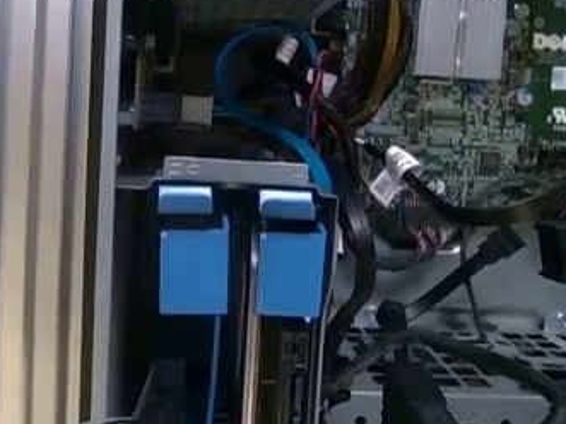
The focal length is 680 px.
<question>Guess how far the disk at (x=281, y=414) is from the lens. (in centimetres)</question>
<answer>roughly 22.2 cm</answer>
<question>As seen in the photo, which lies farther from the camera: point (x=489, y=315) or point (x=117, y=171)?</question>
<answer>point (x=489, y=315)</answer>
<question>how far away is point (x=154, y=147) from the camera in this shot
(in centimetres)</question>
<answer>roughly 22.8 cm</answer>
